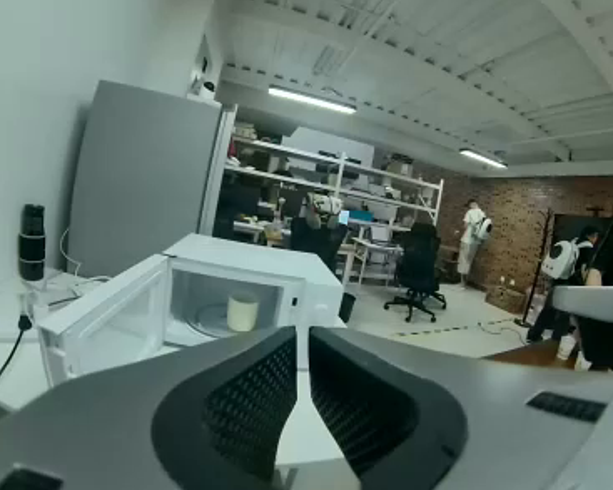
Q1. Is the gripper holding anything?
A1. No, the gripper doesn't appear to be holding anything.

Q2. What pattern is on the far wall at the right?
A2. Brick pattern

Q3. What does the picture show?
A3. A gripper faces an open white microwave with a pale cup inside, in a workshop-like room with shelves, office chairs and people in the background.

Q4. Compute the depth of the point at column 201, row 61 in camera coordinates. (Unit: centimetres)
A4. 137 centimetres

